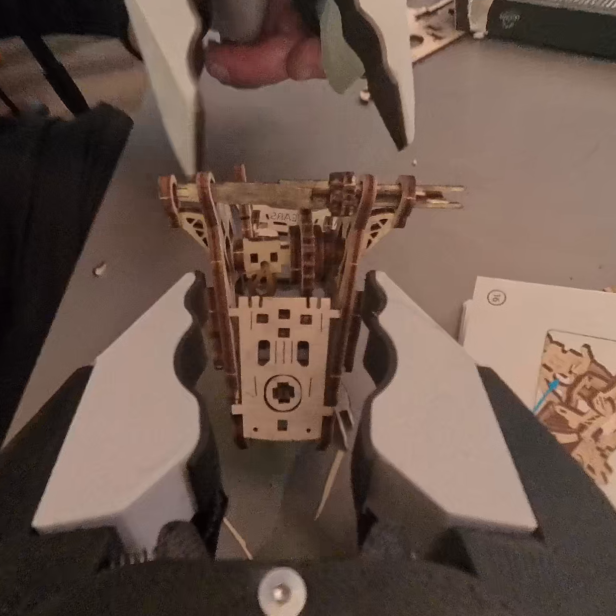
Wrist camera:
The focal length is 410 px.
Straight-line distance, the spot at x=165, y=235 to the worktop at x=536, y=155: 22.2cm.
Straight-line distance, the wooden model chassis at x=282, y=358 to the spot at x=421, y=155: 17.5cm.
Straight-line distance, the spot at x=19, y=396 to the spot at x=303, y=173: 21.0cm.
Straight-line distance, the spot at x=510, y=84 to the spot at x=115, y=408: 30.2cm.
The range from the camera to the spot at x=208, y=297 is 13.5cm.
